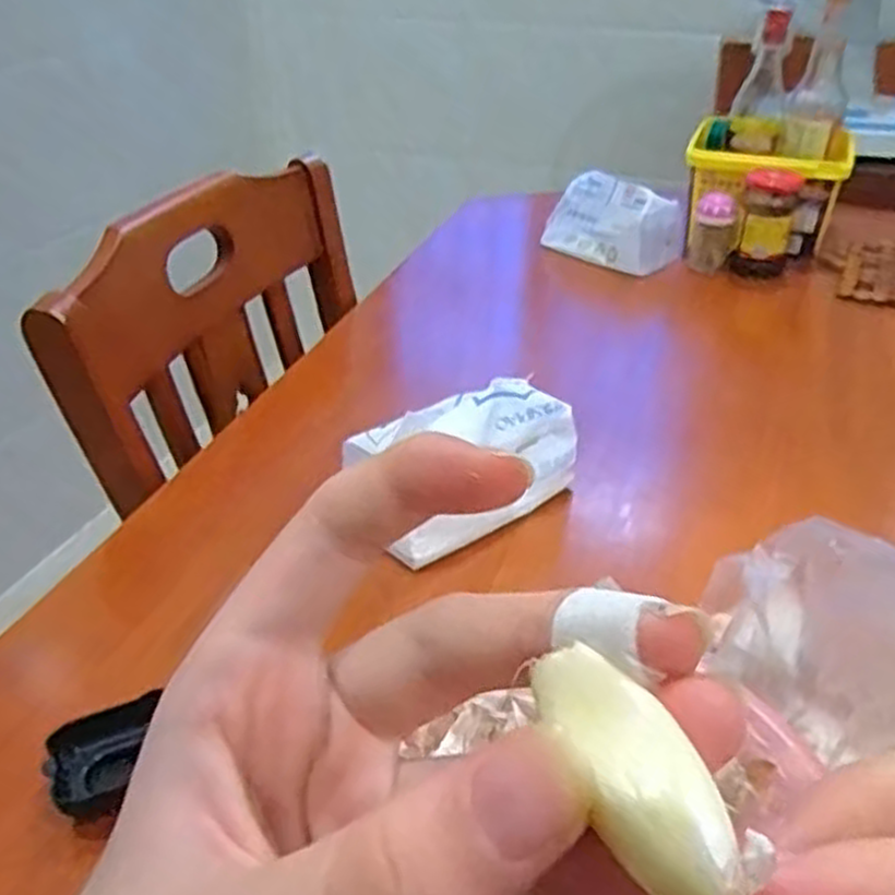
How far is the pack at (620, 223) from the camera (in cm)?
106.3
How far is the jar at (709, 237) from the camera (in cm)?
103.9
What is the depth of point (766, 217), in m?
0.97
